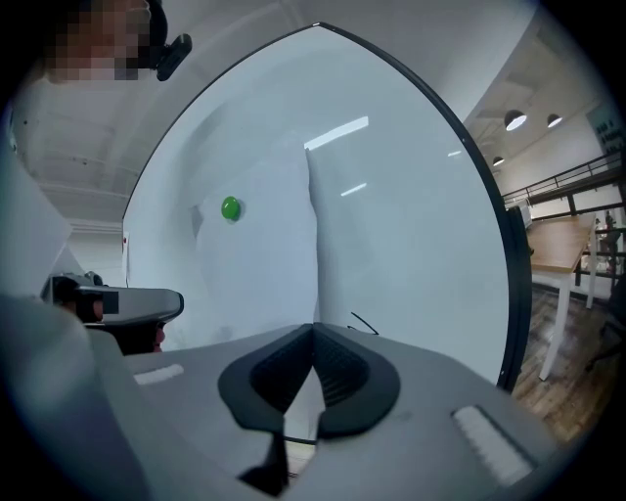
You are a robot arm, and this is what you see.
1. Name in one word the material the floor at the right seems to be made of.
Wood
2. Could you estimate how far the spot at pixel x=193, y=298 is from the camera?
8.2 inches.
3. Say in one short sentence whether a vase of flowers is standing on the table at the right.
No, there is no vase of flowers on the table.
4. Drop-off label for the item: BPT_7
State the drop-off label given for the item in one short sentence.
The drop-off label is BPT_7.
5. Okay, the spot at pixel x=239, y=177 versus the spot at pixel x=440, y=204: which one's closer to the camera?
The spot at pixel x=440, y=204.
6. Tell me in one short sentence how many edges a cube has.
A cube has 12 edges.
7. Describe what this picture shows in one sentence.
A fisheye view past a gripper's dark jaws shows a whiteboard with a white sheet of paper and a round green magnet on it, in a room with a table and hanging lamps at the right.
